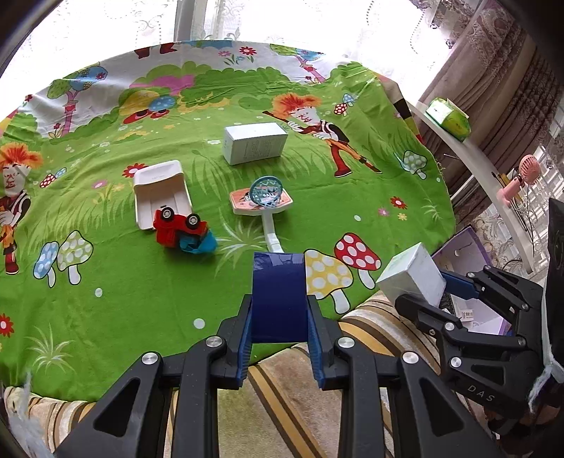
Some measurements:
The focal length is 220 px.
### Looking at this photo, would you say the green cartoon cloth @ x=105, y=299 is nearer to the camera than the white tray @ x=160, y=192? Answer yes or no.
Yes.

### Looking at this photo, what's the depth of the larger white box @ x=255, y=142? No need to be exact. Tell me briefly.
Somewhere near 262 millimeters.

### Report the point-to-point distance between the dark blue box @ x=278, y=296 and the spot at x=224, y=335. No need to be exact. Tell me briefly.
About 35 millimeters apart.

### Depth estimate for the dark blue box @ x=278, y=296, please. No need to be exact. Tell me briefly.
Approximately 108 millimeters.

### Depth estimate for the spot at x=274, y=264, please. No need to be exact. Tell me briefly.
Around 114 millimeters.

